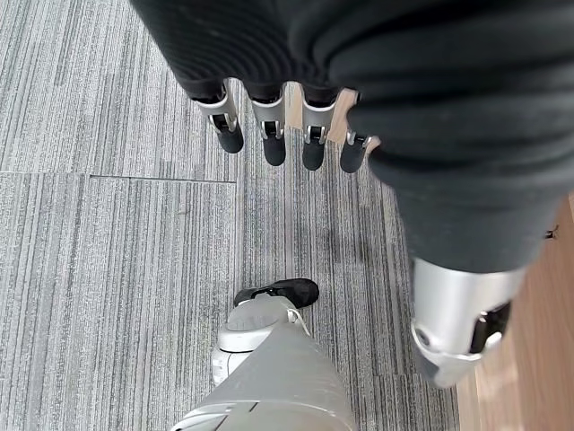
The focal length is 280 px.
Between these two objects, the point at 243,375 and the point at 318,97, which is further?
the point at 243,375

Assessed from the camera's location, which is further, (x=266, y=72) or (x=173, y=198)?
(x=173, y=198)

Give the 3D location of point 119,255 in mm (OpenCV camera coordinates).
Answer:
(-361, 50, 585)

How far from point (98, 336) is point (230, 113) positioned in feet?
1.973

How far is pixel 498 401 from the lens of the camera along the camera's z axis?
1.923 feet

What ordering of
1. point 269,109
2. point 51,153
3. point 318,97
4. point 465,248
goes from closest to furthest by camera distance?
point 465,248, point 318,97, point 269,109, point 51,153

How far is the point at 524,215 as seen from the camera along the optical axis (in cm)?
5.7

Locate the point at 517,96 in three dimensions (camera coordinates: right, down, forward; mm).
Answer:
(37, -22, 46)

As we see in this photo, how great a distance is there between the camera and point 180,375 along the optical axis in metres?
0.564

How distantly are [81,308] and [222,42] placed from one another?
2.182ft

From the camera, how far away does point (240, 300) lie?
0.582 metres

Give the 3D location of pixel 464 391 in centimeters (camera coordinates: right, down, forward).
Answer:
(37.8, 35.6, 62.2)

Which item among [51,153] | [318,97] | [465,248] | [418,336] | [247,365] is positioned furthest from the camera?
[51,153]

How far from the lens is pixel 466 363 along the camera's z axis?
0.268 ft

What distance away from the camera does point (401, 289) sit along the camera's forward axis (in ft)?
2.190

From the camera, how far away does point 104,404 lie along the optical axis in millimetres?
540

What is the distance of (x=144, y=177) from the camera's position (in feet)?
2.033

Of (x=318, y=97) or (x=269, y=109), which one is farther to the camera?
(x=269, y=109)

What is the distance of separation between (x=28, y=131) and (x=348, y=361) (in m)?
0.857

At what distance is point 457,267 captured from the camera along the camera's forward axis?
0.068m

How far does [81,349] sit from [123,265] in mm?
175

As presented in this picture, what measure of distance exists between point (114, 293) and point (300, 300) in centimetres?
38.0
